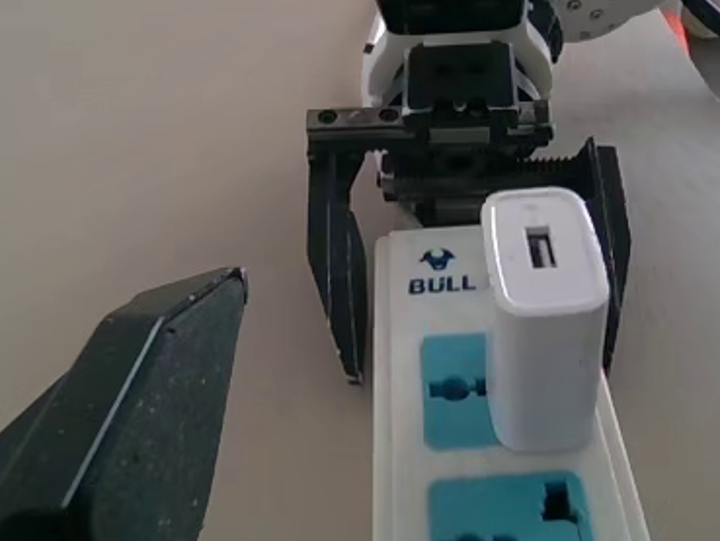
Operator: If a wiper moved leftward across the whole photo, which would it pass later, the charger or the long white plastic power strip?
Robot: The long white plastic power strip
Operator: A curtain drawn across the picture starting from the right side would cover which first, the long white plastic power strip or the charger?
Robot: The charger
